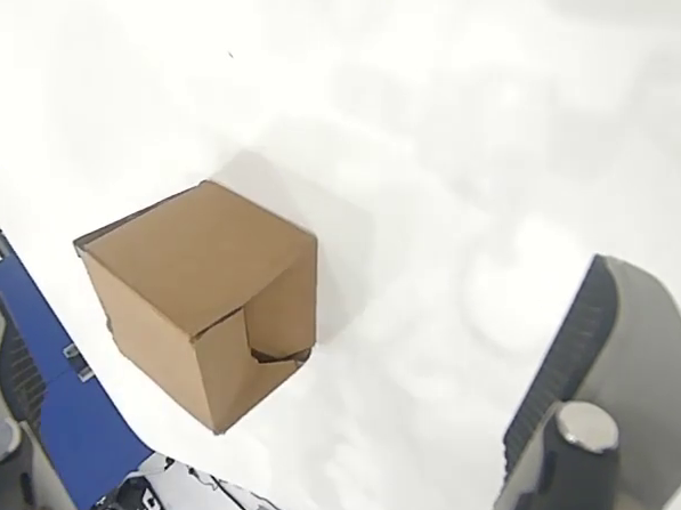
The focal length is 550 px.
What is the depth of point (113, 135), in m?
0.36
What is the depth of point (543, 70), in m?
0.15
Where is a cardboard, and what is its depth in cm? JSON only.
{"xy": [202, 281], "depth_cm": 24.1}
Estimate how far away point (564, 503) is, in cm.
6.7
